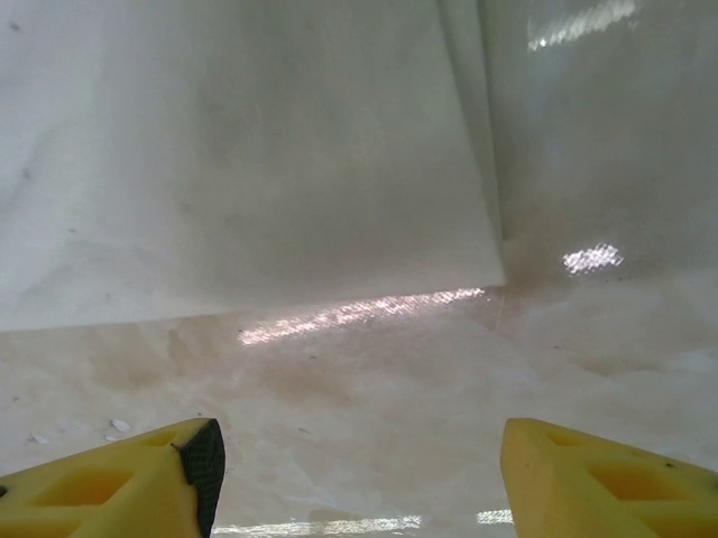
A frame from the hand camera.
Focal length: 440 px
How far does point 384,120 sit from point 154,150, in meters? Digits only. 0.060
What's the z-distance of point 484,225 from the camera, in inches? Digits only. 4.3
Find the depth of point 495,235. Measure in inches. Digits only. 4.3
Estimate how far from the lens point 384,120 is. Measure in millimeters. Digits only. 101
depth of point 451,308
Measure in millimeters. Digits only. 121
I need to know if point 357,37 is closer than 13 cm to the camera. yes
